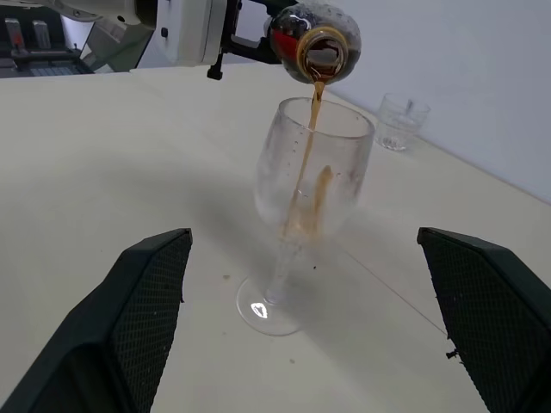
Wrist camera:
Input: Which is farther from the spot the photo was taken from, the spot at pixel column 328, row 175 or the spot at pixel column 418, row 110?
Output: The spot at pixel column 418, row 110 sits farther back.
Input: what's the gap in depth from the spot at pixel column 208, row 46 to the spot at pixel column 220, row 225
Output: About 155 mm.
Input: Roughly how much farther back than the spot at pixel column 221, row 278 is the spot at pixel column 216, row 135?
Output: by 211 mm
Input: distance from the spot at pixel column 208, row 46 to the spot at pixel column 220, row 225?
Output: About 194 mm.
